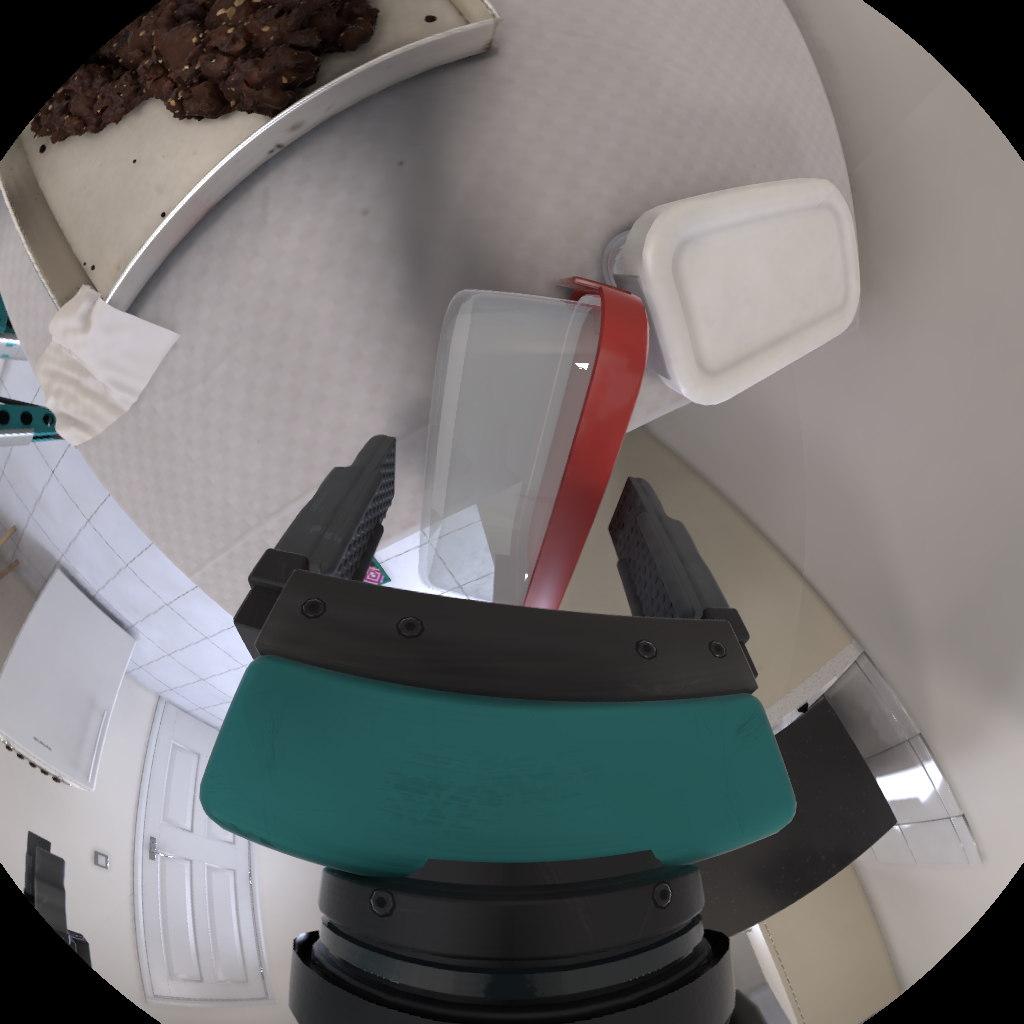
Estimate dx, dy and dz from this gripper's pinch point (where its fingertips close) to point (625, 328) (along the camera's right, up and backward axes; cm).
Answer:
(3.7, 4.6, 4.9)

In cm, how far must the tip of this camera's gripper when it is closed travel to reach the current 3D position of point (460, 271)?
11.0

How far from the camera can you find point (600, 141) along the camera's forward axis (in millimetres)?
123

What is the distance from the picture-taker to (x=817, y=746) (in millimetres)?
388

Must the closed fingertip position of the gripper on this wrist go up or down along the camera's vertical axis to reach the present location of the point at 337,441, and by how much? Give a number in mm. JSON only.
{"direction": "up", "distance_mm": 29}

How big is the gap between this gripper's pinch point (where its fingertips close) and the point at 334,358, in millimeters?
114

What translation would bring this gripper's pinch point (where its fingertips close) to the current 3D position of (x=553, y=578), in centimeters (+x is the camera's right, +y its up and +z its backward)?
(1.9, -3.9, -0.2)

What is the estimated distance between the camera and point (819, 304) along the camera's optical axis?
0.449 feet

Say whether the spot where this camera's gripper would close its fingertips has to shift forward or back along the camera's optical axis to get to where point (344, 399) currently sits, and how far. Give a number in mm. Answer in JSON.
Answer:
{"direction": "forward", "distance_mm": 28}

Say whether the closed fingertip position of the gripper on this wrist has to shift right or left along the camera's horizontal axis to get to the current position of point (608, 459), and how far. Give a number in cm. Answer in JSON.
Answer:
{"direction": "right", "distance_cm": 3.4}

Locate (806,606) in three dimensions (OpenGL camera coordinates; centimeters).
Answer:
(55.5, -17.8, -53.6)

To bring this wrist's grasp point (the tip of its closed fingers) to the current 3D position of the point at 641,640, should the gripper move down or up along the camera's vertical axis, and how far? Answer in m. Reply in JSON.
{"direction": "down", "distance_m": 0.036}

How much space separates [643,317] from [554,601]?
12.1 cm

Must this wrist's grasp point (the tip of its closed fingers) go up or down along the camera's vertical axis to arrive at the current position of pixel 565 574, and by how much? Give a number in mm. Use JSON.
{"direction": "down", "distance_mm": 37}

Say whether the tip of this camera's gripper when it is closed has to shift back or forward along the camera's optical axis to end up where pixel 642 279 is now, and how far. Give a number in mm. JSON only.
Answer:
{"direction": "back", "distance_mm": 34}

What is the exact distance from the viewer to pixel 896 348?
0.219m

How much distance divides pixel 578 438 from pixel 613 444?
0.041 feet

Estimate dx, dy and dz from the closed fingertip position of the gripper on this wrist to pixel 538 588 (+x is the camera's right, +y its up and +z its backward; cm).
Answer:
(1.2, -4.4, -0.6)

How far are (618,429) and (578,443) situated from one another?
1.4 centimetres

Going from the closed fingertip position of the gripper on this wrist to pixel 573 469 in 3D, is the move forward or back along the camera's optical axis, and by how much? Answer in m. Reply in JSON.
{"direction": "back", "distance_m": 0.026}
